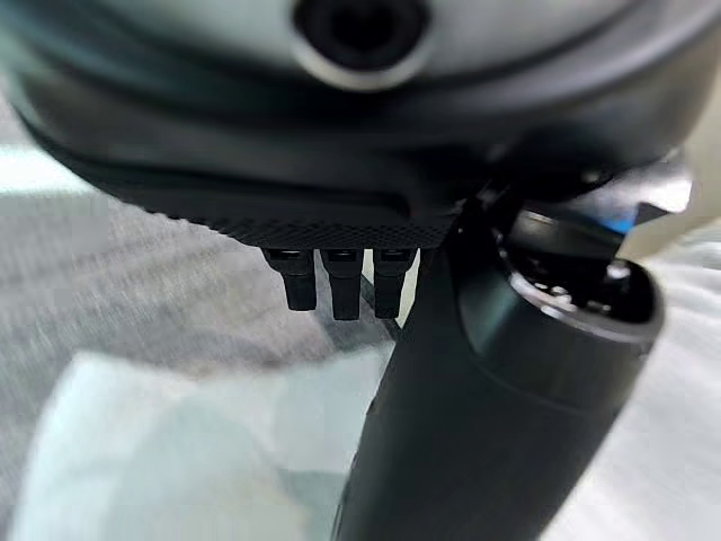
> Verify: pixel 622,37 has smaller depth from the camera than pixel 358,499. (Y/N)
Y
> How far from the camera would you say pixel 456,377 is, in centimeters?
Somewhere near 6.6 centimeters.
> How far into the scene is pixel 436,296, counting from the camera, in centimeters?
Roughly 6.6 centimeters.
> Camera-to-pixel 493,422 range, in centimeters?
The depth is 6.3 centimeters.
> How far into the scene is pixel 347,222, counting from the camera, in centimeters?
Around 7.5 centimeters.
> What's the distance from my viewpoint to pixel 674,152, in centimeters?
5.6 centimeters.
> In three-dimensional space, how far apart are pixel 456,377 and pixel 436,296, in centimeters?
~1.6 centimeters
